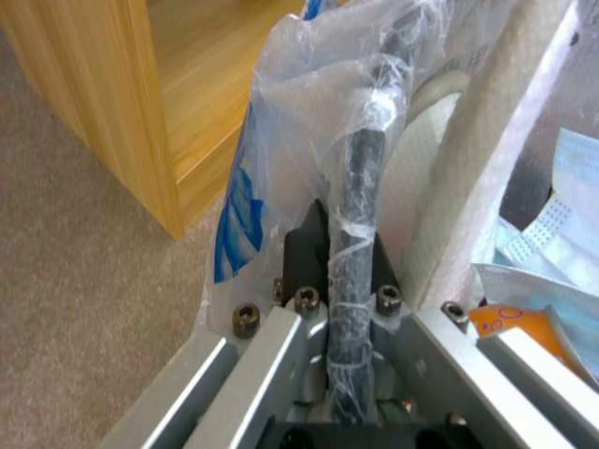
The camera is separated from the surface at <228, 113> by 49.5 centimetres.
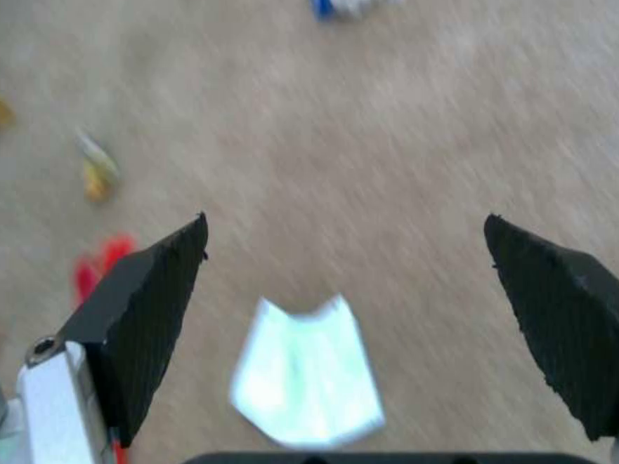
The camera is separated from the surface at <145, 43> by 62.2 centimetres.
